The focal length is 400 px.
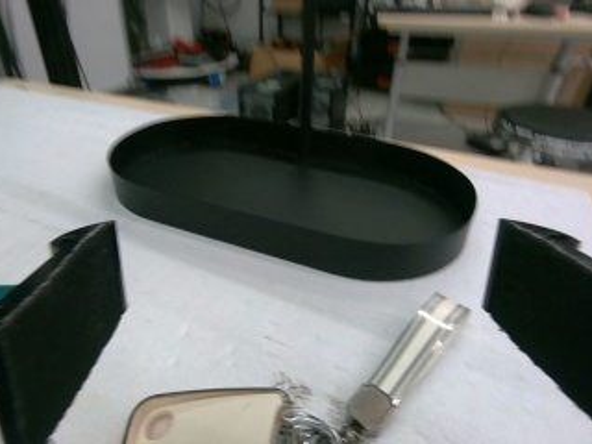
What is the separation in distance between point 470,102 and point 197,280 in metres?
2.009

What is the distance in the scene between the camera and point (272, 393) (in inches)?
6.46

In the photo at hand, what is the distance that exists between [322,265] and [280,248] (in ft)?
0.097

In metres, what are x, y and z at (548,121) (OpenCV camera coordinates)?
(0.643, -0.259, 1.085)

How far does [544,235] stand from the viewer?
8.4 centimetres

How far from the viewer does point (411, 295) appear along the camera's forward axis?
251 millimetres

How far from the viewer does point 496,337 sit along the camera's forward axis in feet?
0.746

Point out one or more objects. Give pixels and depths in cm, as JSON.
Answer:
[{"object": "flat pale fob", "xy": [206, 420], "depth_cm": 15.7}]

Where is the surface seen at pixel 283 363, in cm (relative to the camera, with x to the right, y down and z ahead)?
(-0.6, 7.1, 20.2)

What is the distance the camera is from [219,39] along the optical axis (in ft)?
10.107

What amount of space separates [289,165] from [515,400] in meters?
0.257

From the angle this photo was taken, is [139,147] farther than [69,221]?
Yes

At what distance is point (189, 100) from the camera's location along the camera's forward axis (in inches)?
94.46

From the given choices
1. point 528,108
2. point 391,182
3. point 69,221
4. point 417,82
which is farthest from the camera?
point 417,82

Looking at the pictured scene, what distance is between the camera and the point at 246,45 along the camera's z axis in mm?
3238

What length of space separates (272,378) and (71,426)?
0.302 feet

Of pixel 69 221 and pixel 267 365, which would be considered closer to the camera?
pixel 267 365

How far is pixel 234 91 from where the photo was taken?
2606 mm
